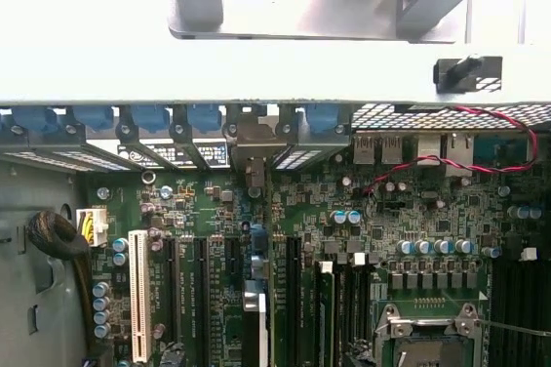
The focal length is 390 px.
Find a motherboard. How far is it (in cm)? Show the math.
Location: (309, 268)
Opposite edges: (97, 330), (492, 285)
Span in the image = sqrt((492 - 97)^2 + (330 - 285)^2) = 398 px
Real span: about 27.2 cm
Depth = focal length * real span / span in the image = 390 * 27.2 / 398 = 26.7 cm
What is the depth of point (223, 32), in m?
0.263
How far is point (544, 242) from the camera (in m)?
0.260
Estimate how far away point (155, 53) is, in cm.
10.4
